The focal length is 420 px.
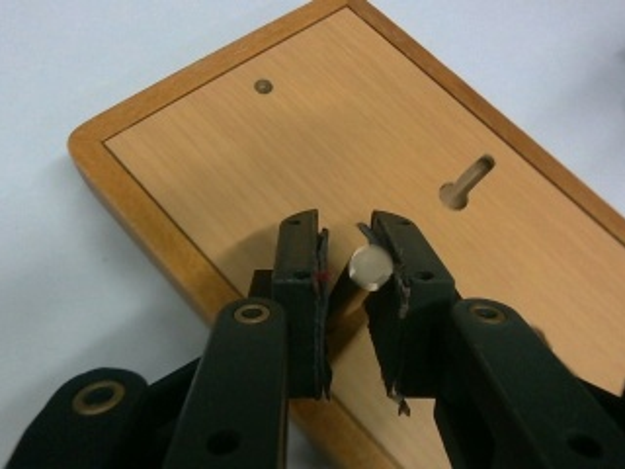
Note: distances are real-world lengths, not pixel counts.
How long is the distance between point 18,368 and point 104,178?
55mm

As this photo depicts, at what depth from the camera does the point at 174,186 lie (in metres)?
0.124

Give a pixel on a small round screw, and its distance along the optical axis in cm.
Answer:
[262, 86], 14.8 cm

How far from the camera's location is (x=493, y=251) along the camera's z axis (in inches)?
4.88

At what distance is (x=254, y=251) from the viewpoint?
108mm

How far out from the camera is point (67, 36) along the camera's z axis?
0.154m

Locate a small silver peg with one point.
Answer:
(370,264)

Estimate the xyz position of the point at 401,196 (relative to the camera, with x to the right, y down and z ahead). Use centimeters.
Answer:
(2.5, -1.1, 12.2)

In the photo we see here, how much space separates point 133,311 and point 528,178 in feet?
0.436

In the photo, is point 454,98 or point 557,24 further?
point 557,24

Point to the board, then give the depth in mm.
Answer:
[399, 167], 129 mm

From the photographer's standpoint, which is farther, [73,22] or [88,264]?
[73,22]

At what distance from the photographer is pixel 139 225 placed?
0.116 metres

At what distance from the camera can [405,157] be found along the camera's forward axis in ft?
0.438

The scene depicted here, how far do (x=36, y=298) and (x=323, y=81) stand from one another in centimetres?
11.4

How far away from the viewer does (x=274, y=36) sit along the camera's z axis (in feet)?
0.505

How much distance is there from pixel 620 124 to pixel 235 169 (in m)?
0.181

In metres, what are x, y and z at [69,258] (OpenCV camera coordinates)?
(-0.071, 0.007, 0.121)

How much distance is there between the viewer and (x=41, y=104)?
14.0cm

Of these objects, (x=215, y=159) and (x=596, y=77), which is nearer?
(x=215, y=159)
